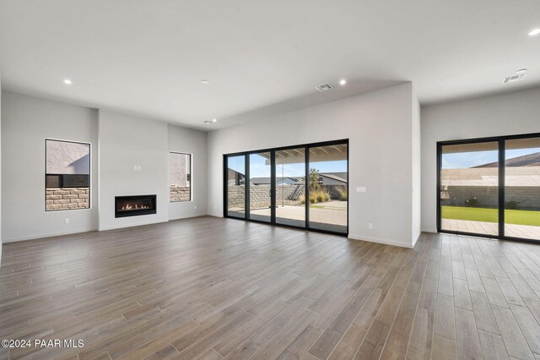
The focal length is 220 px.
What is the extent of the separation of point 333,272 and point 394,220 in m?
2.14

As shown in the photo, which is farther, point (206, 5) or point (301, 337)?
point (206, 5)

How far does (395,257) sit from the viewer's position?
3.82m

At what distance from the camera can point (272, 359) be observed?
1.64m

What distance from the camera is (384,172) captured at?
4.67 m

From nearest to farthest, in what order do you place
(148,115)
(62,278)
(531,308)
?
(531,308) < (62,278) < (148,115)

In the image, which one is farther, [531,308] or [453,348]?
[531,308]

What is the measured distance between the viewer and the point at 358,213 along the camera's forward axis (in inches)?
197

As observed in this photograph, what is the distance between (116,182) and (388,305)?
678 centimetres

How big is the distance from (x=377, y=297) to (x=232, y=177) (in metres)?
6.16

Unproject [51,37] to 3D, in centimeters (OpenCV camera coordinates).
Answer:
(-287, -187, 295)

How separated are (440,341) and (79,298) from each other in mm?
3588

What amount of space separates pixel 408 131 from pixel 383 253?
237cm

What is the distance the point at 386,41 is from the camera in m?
3.03

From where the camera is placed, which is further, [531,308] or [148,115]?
[148,115]

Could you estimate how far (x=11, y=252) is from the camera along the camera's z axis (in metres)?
4.10

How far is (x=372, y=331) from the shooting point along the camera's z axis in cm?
196

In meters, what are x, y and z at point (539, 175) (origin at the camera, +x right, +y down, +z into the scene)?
(5.53, -0.10, 4.59)

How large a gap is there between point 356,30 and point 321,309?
327 cm

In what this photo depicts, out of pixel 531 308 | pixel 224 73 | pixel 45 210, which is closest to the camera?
pixel 531 308

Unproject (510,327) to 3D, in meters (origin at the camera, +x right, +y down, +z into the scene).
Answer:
(2.16, 1.33, 2.02)

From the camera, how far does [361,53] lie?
10.9 ft

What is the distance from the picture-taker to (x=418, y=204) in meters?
5.16
